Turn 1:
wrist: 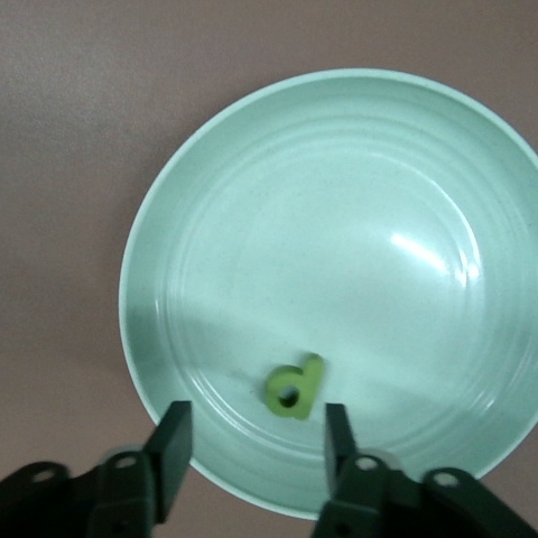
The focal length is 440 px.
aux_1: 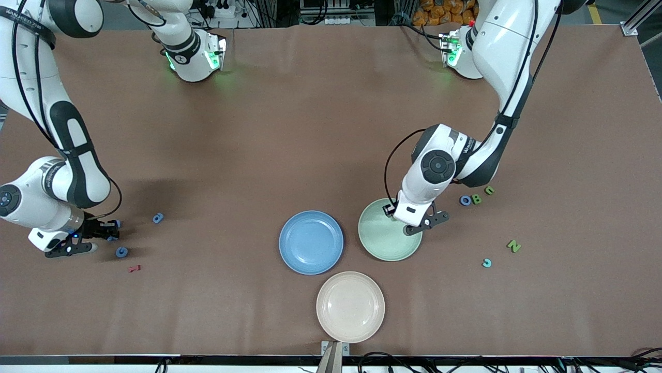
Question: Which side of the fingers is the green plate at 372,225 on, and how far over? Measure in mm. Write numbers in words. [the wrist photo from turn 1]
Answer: fifty-one millimetres right

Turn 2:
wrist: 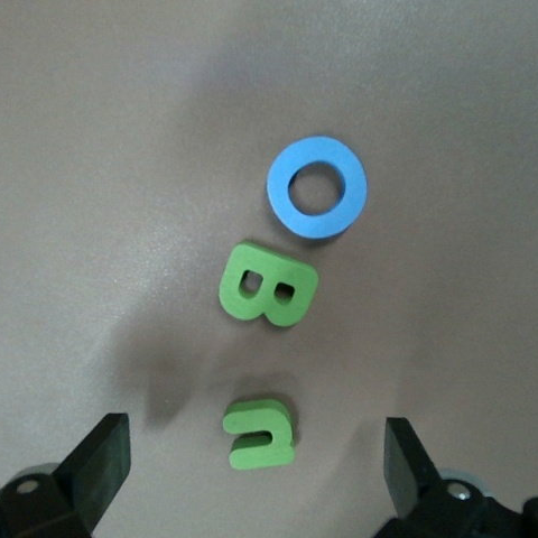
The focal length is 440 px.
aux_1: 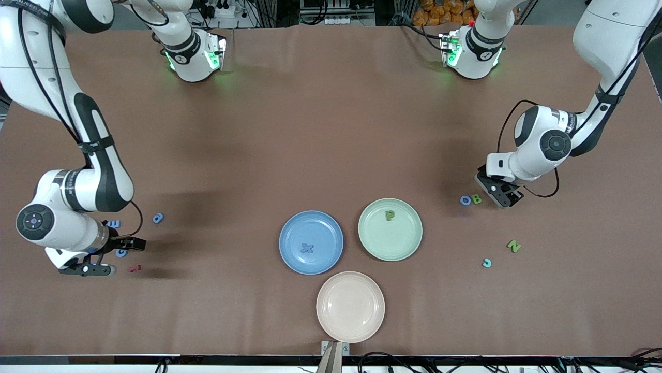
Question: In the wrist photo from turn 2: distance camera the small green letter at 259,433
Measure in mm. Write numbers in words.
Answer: one hundred sixty-four millimetres

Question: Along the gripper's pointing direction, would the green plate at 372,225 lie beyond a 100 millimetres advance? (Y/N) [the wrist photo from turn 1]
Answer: N

